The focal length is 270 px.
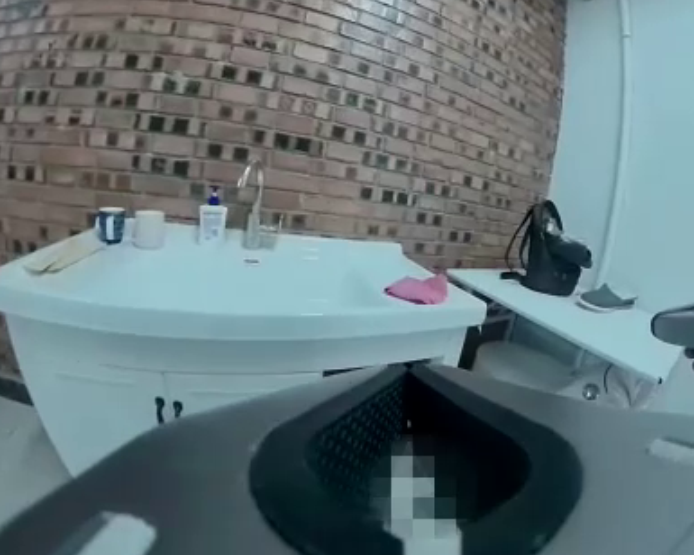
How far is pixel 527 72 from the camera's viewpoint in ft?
2.920

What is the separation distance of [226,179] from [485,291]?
0.913 meters

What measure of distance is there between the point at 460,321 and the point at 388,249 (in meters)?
0.470

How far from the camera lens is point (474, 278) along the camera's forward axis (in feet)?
3.189

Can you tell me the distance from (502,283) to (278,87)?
1048mm

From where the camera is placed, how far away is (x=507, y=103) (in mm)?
926

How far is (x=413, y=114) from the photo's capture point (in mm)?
859

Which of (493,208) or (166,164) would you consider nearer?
(166,164)

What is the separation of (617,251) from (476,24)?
3.946 feet

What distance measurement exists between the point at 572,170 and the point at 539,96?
0.428 m

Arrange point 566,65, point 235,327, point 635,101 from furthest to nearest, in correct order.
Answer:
point 566,65, point 635,101, point 235,327

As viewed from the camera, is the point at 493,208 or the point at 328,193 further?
the point at 493,208

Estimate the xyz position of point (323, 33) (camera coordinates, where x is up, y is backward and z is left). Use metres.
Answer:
(0.781, -0.690, 0.117)

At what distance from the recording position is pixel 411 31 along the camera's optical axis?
736 mm

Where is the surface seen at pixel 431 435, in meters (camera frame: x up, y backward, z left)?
(-0.060, -0.093, -0.029)

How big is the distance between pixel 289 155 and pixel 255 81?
0.256m

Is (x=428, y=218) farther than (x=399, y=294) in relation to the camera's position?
Yes

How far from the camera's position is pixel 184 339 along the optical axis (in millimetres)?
454

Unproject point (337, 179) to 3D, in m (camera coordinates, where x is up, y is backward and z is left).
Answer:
(0.327, -0.883, 0.038)

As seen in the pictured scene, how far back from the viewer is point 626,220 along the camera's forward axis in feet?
2.542

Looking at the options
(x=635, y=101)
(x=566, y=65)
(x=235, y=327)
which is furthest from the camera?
(x=566, y=65)

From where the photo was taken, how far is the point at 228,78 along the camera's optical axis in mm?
688

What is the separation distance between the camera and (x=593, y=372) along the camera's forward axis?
23.83 inches
